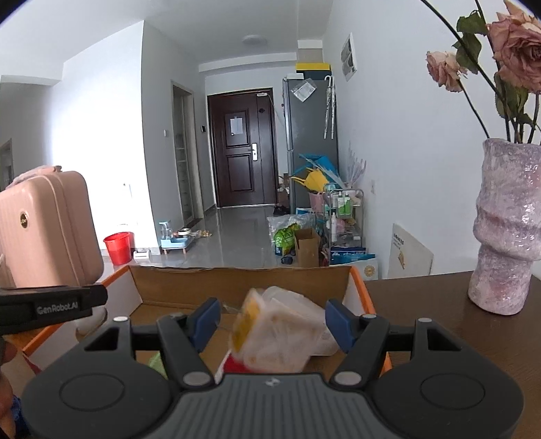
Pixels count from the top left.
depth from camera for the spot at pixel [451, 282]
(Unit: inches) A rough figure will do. about 14 inches
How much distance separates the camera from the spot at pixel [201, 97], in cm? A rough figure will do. about 397 centimeters
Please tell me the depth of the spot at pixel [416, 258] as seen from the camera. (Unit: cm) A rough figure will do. about 94 centimeters
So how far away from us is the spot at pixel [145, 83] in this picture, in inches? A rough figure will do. about 87 inches
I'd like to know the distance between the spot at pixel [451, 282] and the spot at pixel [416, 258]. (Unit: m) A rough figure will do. about 0.67 meters
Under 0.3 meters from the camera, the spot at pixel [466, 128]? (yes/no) no
